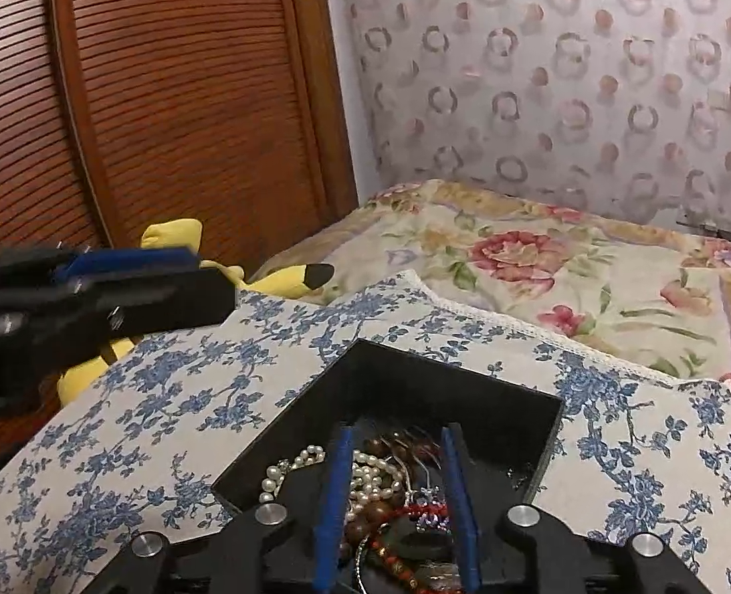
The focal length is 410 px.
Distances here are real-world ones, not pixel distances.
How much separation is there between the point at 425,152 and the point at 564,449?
206.3 cm

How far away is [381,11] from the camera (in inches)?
69.17

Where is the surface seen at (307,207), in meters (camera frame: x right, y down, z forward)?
(-0.187, -0.289, 1.304)

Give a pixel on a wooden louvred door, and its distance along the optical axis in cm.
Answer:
(145,70), 72.8 cm

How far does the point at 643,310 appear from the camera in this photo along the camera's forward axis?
0.734 m

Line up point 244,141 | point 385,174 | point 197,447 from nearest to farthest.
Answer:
point 197,447 < point 244,141 < point 385,174

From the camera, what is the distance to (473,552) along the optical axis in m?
0.065

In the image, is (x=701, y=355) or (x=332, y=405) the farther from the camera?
(x=701, y=355)

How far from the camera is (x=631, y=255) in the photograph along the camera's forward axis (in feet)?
3.056

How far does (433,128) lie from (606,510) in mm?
2074

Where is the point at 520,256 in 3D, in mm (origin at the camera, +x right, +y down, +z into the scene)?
(393, -109, 999)

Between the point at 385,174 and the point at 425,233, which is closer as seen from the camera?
the point at 425,233

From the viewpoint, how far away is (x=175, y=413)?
0.302m

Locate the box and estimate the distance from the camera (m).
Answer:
(453, 392), 0.218 m

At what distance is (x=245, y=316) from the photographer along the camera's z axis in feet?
1.351

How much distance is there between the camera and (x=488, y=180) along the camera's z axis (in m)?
1.981

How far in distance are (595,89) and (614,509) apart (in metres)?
1.876

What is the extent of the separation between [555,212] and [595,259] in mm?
309

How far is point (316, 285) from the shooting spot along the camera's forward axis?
745 millimetres
